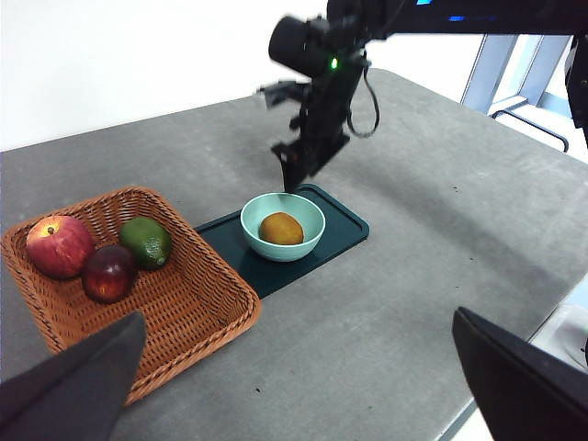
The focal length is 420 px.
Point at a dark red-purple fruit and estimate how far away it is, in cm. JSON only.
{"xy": [107, 275], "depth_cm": 47.5}
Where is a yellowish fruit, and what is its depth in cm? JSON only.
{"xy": [282, 229], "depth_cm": 58.8}
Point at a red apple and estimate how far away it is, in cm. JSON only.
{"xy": [60, 246], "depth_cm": 48.5}
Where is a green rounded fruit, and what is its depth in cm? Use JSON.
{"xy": [146, 243], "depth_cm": 52.1}
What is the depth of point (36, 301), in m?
0.436
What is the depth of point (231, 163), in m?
0.791
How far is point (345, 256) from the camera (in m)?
0.628
